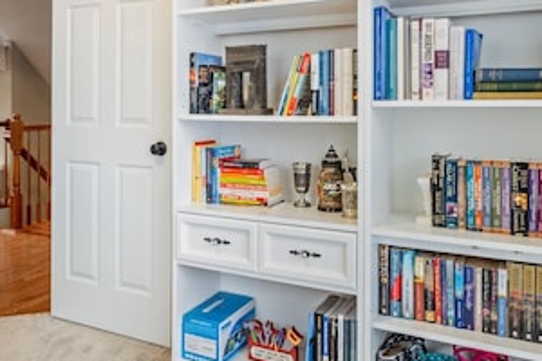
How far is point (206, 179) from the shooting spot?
2.14m

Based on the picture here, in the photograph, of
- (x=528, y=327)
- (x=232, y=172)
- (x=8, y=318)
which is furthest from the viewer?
(x=8, y=318)

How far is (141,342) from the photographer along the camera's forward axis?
99.2 inches

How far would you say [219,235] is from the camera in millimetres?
1997

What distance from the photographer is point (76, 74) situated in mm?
2520

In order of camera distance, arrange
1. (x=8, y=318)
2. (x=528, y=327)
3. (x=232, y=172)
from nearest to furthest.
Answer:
(x=528, y=327)
(x=232, y=172)
(x=8, y=318)

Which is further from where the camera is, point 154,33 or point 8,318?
point 8,318

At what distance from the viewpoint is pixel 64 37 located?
8.30 ft

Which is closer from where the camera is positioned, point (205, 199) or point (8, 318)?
point (205, 199)

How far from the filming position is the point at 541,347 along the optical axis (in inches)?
63.8

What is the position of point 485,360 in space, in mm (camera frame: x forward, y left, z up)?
(1851, -687, -571)

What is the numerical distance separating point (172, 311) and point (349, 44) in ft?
4.32

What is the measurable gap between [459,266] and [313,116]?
66 cm

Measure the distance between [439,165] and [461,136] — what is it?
235 millimetres

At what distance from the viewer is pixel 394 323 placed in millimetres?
1756

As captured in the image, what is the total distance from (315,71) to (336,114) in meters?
0.18

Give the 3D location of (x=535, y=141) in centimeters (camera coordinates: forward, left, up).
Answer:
(182, -87, 14)

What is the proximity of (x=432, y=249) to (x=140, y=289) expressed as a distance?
1386 millimetres

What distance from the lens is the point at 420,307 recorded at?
5.80 feet

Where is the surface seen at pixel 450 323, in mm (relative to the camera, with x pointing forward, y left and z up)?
(1732, -545, -430)

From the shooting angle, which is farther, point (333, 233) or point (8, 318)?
point (8, 318)

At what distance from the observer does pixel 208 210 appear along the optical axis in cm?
202

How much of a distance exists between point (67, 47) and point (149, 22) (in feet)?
1.65
